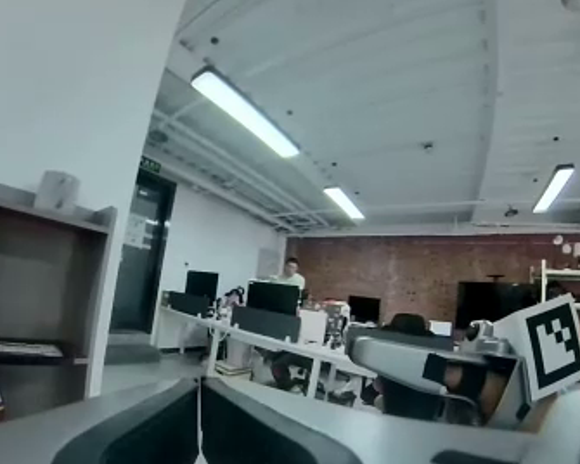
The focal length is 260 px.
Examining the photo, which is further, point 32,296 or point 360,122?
point 360,122

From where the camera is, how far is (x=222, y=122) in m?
2.548

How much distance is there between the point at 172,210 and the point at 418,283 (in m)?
4.089

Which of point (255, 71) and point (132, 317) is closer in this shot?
point (255, 71)

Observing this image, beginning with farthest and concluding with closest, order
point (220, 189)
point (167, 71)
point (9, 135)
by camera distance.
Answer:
point (220, 189) > point (167, 71) > point (9, 135)

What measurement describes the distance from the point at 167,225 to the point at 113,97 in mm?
3010

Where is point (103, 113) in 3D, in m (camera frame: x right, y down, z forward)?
(-0.472, -0.333, 0.544)

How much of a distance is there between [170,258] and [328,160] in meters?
2.442

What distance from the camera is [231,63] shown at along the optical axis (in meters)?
1.891

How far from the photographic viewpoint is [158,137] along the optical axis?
2.350 meters

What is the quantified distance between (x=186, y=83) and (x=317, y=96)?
1148 millimetres

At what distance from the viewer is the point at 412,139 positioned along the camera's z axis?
2.750m

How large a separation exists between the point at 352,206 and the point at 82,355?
141.65 inches

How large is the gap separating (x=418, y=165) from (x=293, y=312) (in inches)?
90.38

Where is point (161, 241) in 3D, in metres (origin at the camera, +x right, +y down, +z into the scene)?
(-1.733, 0.124, 3.283)

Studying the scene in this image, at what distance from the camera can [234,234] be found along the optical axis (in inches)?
172.93

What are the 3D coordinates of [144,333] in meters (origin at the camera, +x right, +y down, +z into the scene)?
(-1.891, 1.401, 2.995)

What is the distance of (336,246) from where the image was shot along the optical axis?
5111 millimetres

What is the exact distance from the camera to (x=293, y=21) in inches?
61.26

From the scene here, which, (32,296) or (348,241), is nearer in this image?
(32,296)

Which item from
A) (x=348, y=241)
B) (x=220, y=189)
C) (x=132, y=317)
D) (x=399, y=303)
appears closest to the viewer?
(x=132, y=317)

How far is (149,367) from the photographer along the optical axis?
2.509 metres

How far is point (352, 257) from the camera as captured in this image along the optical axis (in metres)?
4.955
